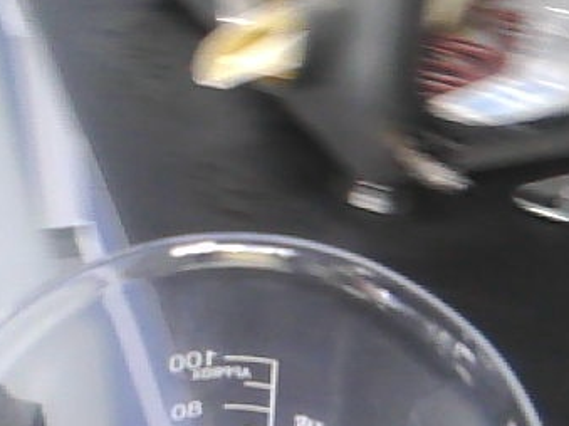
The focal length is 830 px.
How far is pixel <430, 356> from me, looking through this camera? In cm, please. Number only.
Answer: 10.4
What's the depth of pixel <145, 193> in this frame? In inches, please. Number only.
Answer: 26.0
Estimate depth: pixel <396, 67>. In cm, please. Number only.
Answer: 59.1
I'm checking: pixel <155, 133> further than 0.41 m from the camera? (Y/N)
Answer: Y
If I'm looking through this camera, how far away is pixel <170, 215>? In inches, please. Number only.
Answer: 25.2
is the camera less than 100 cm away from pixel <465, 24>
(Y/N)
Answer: Y
